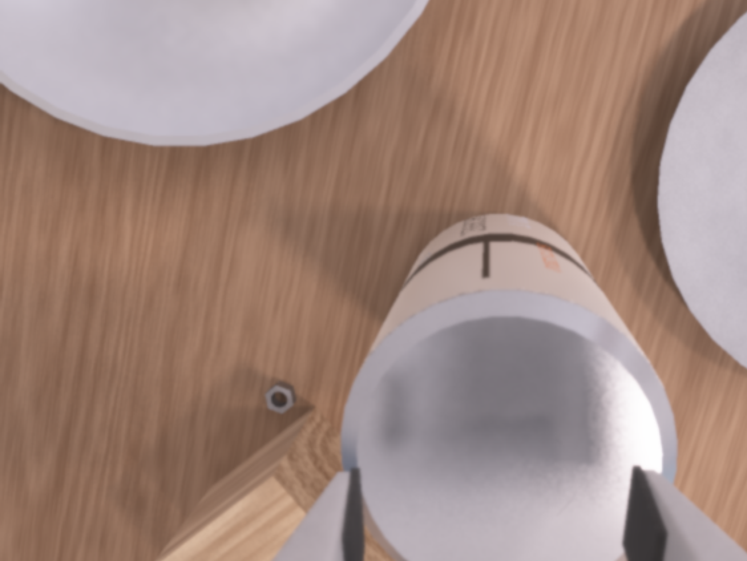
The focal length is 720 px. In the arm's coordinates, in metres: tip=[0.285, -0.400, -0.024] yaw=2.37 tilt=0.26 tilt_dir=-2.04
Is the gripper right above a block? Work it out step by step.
Block: pixel (265, 501)
Going straight down, the gripper lands at: (493, 454)
Error right in the picture ≈ -0.068 m
Error up in the picture ≈ -0.049 m
Picture right, in the arm's axes = (cos(yaw), sin(yaw)) = (cos(2.37), sin(2.37)) = (-0.717, 0.697)
Picture up, in the arm's axes = (-sin(yaw), cos(yaw)) = (-0.697, -0.717)
Move = error right · picture right + error up · picture up = -0.068 · (-0.717, 0.697) + (-0.049) · (-0.697, -0.717) = (0.083, -0.012) m
New position = tip + move = (0.285, -0.400) + (0.083, -0.012) = (0.368, -0.412) m
Length of the move = √(0.083² + (-0.012)²) = 0.084 m
Lined up (within 0.02 m)? 0.084 ≥ 0.02, so no
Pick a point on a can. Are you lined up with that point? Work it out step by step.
Can: pixel (503, 407)
Going straight down, the gripper lands at: (493, 454)
Error right in the picture ≈ 0.002 m
Error up in the picture ≈ 0.010 m
Picture right, in the arm's axes = (cos(yaw), sin(yaw)) = (cos(2.37), sin(2.37)) = (-0.717, 0.697)
Picture up, in the arm's axes = (-sin(yaw), cos(yaw)) = (-0.697, -0.717)
Move = error right · picture right + error up · picture up = 0.002 · (-0.717, 0.697) + 0.010 · (-0.697, -0.717) = (-0.008, -0.006) m
New position = tip + move = (0.285, -0.400) + (-0.008, -0.006) = (0.277, -0.406) m
Length of the move = √((-0.008)² + (-0.006)²) = 0.010 m
Lined up (within 0.02 m)? 0.010 < 0.02, so yes
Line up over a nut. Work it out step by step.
Nut: pixel (278, 404)
Going straight down, the gripper lands at: (493, 454)
Error right in the picture ≈ -0.078 m
Error up in the picture ≈ -0.040 m, after correcting for the viewing angle (in raw pixels, the point is above the landing spot)
Picture right, in the arm's axes = (cos(yaw), sin(yaw)) = (cos(2.37), sin(2.37)) = (-0.717, 0.697)
Picture up, in the arm's axes = (-sin(yaw), cos(yaw)) = (-0.697, -0.717)
Move = error right · picture right + error up · picture up = -0.078 · (-0.717, 0.697) + (-0.040) · (-0.697, -0.717) = (0.084, -0.026) m
New position = tip + move = (0.285, -0.400) + (0.084, -0.026) = (0.369, -0.426) m
Length of the move = √(0.084² + (-0.026)²) = 0.088 m
Already lined up (within 0.02 m)? 0.088 ≥ 0.02, so no
